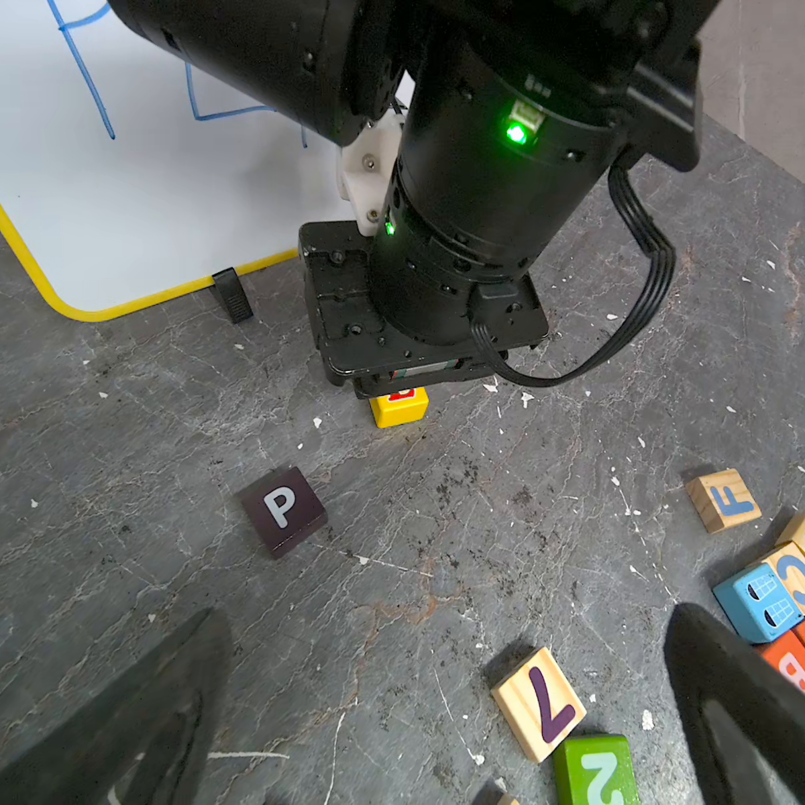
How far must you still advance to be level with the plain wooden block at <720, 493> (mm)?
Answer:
About 151 millimetres.
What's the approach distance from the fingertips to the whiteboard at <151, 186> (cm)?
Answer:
About 19.4 centimetres.
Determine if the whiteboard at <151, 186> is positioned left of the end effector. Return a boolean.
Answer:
True
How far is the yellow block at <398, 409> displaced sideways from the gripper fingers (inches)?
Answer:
Left 1.1 inches.
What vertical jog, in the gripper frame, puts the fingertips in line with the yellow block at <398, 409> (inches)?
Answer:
Down 1.5 inches.
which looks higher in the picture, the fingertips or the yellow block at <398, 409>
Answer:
The yellow block at <398, 409>.
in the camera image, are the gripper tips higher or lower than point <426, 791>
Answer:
Higher.
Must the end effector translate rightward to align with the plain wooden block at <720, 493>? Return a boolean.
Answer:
True
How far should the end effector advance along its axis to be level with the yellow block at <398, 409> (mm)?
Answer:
About 158 millimetres.
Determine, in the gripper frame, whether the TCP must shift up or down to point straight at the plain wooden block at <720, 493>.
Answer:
Down.
